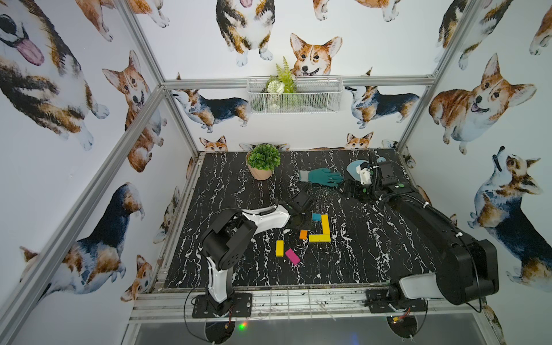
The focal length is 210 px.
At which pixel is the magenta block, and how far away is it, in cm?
(291, 255), 86.0 cm
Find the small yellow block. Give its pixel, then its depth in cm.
(279, 244), 88.6 cm
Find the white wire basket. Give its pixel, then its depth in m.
(313, 94), 0.860 m
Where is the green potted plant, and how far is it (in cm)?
(261, 159), 97.7 cm
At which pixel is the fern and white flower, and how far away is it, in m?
(281, 88), 0.831 m
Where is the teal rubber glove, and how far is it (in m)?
(325, 176), 1.114 m
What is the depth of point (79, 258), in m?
0.556
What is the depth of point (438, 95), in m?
0.973
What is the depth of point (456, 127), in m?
0.877
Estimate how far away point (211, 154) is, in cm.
123.4
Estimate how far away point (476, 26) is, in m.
0.765
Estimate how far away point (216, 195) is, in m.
1.059
